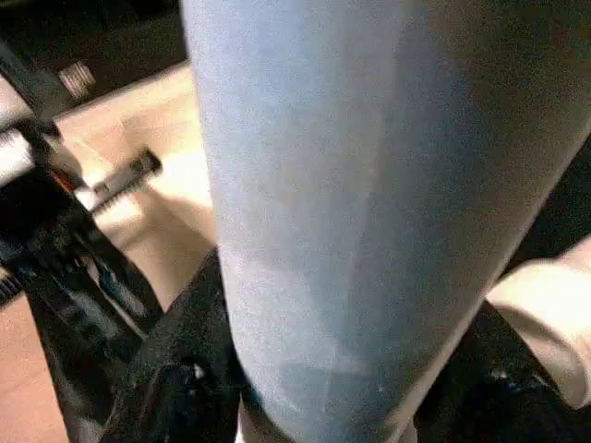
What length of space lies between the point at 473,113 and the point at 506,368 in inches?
2.09

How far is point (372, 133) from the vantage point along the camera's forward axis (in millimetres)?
38

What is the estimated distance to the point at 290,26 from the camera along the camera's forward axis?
0.04m

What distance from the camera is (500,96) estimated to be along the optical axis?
3.5 cm

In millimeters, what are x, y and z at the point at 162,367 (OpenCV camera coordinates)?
(-24, 26, 66)

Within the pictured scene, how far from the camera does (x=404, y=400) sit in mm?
71

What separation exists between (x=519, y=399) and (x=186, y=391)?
0.06 m

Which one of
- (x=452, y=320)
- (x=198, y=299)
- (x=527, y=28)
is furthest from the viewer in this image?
(x=198, y=299)

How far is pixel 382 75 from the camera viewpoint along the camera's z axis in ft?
0.11

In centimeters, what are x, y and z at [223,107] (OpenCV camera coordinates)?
(-0.9, -1.4, 4.4)

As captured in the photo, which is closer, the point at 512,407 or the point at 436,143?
the point at 436,143

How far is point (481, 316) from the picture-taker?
0.257 feet

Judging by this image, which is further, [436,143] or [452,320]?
[452,320]

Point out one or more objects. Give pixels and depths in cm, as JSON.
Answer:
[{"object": "leg", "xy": [369, 202], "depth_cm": 4.2}]

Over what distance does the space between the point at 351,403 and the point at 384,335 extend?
21 millimetres

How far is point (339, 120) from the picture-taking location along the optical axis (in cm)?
3.8

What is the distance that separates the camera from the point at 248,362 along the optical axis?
0.07m
